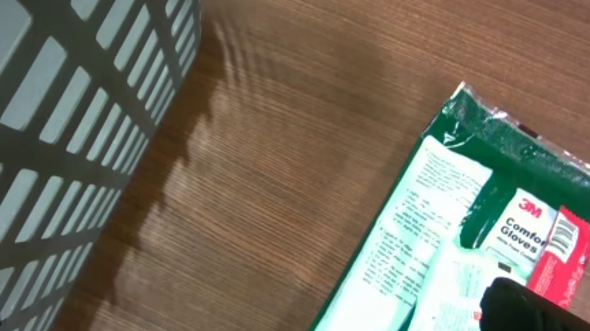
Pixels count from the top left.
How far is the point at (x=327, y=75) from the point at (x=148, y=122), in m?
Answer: roughly 0.142 meters
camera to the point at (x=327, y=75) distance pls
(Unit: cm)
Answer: Around 34.6 centimeters.
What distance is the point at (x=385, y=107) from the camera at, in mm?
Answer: About 346 millimeters.
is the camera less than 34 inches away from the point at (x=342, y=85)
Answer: yes
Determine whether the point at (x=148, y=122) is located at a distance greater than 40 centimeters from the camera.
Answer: no
